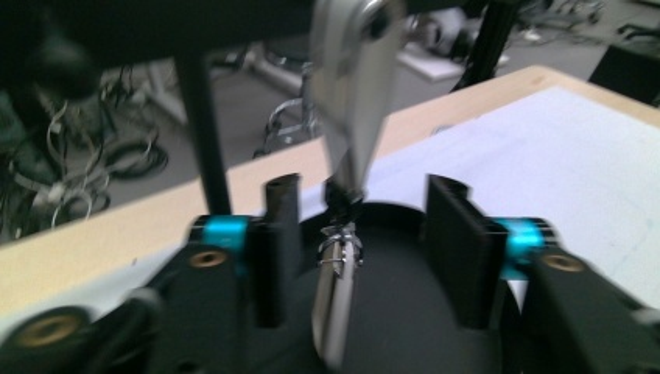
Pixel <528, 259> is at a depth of 7.1 centimetres.
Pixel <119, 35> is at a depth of 8.4 centimetres.
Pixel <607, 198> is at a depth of 32.2 centimetres.
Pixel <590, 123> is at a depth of 42.9 centimetres.
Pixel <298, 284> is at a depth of 23.2 centimetres.
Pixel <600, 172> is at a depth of 35.3 centimetres.
